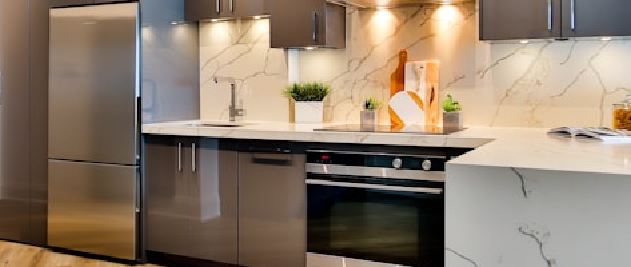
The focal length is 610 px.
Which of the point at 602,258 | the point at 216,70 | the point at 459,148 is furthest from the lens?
the point at 216,70

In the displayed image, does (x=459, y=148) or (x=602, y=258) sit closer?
(x=602, y=258)

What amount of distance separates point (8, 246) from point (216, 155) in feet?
5.84

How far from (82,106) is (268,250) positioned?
5.03ft

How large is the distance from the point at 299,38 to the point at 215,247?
1.30 meters

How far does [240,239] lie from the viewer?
3.39 m

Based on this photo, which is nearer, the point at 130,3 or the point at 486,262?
the point at 486,262

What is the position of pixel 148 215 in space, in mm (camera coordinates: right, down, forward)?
(-1008, 493, 3678)

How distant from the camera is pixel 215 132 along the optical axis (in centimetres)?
337

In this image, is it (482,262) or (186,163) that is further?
(186,163)

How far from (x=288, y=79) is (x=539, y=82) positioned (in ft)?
4.84

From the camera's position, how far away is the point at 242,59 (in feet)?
13.2

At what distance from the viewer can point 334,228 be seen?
10.3ft

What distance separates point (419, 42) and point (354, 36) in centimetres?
41

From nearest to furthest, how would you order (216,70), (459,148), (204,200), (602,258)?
1. (602,258)
2. (459,148)
3. (204,200)
4. (216,70)

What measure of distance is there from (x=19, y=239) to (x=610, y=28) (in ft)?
12.6

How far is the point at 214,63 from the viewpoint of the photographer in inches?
162

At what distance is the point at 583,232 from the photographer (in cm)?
156

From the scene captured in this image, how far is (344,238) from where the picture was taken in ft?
10.2

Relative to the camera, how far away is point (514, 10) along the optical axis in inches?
122

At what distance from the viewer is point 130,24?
3.60 metres

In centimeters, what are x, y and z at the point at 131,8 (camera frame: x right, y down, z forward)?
(-111, -75, 359)

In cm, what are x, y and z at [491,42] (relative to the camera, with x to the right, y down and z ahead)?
(95, -50, 336)
